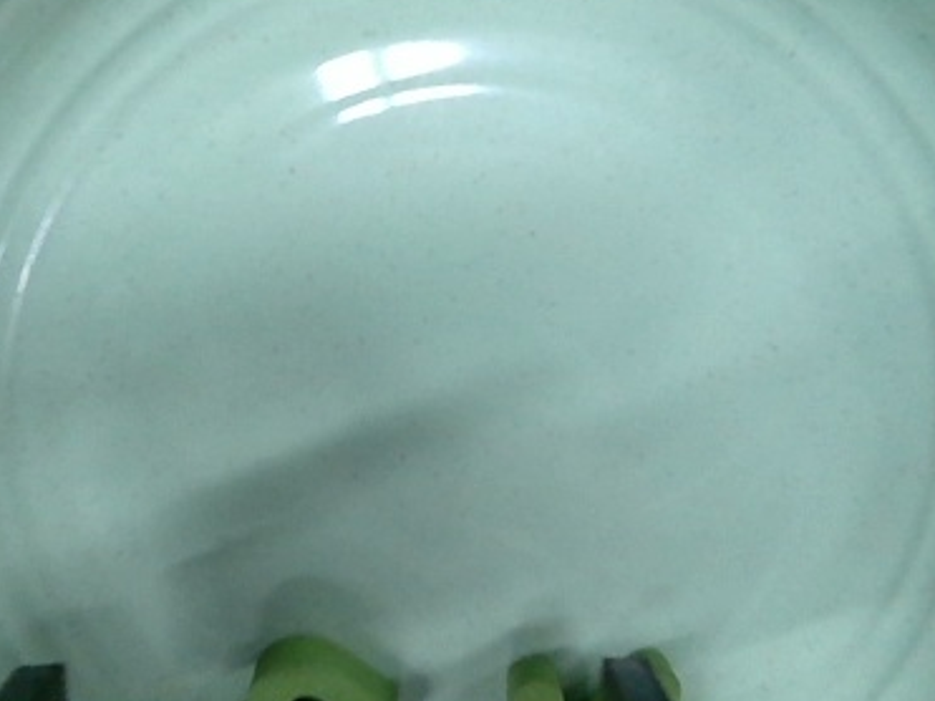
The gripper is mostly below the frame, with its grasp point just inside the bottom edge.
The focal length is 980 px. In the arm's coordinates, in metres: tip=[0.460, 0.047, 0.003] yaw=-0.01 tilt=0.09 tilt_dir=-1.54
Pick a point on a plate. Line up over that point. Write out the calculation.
Plate: at (470, 177)
Spot straight below the gripper: (334, 680)
Error right in the picture ≈ 0.023 m
Error up in the picture ≈ 0.083 m
Picture right, in the arm's axes = (cos(yaw), sin(yaw)) = (cos(-0.01), sin(-0.01)) = (1.000, -0.010)
Picture up, in the arm's axes = (-sin(yaw), cos(yaw)) = (0.010, 1.000)
Move = error right × picture right + error up × picture up = 0.023 × (1.000, -0.010) + 0.083 × (0.010, 1.000) = (0.024, 0.083) m
Goal = tip + move = (0.460, 0.047) + (0.024, 0.083) = (0.484, 0.130) m
Distance to move = √(0.024² + 0.083²) = 0.086 m
Lined up before moving (within 0.02 m)? 0.086 ≥ 0.02, so no
